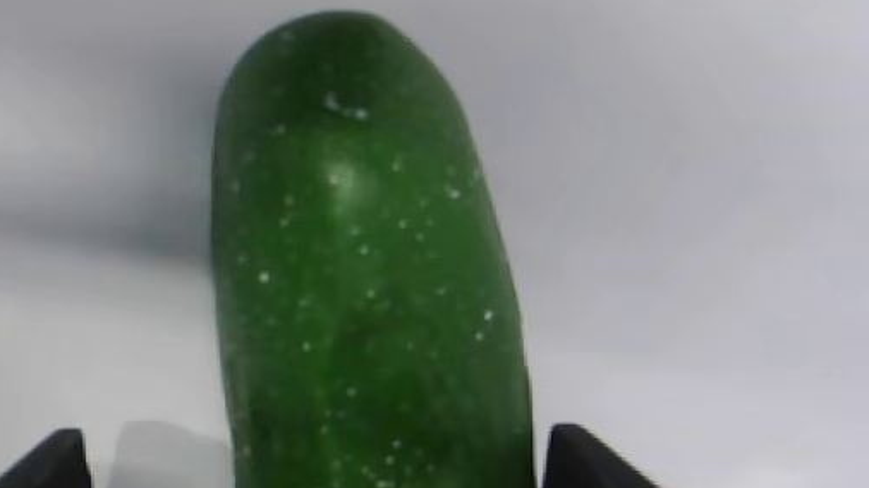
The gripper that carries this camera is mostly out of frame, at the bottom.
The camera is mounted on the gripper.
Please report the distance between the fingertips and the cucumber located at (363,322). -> 3.3 cm.
